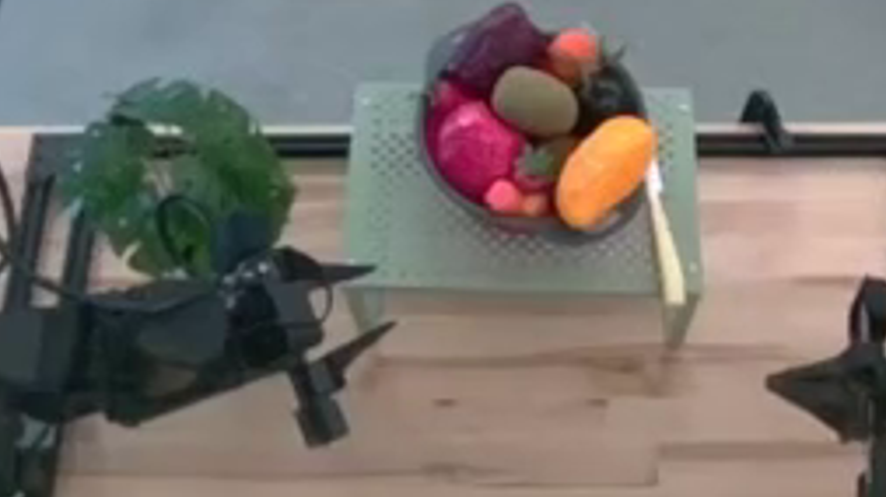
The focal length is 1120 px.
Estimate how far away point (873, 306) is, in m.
0.90
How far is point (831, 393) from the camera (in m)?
0.88
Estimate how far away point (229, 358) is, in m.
0.79
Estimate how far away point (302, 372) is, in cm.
83.2
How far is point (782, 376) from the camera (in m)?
0.90
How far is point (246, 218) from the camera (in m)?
0.81
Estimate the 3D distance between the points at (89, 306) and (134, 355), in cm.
8.7
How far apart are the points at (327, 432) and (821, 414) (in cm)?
39.6
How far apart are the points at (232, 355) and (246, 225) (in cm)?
9.6
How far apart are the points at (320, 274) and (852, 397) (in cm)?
42.1
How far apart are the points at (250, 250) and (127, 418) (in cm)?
14.7
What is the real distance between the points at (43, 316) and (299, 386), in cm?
18.5
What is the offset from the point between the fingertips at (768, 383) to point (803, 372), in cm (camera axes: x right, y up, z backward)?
2.6, 0.9, 0.8
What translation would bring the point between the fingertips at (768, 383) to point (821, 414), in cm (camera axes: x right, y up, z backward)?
4.1, -2.5, 0.4
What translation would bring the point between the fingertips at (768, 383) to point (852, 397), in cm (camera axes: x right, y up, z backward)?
5.5, -0.8, 3.7
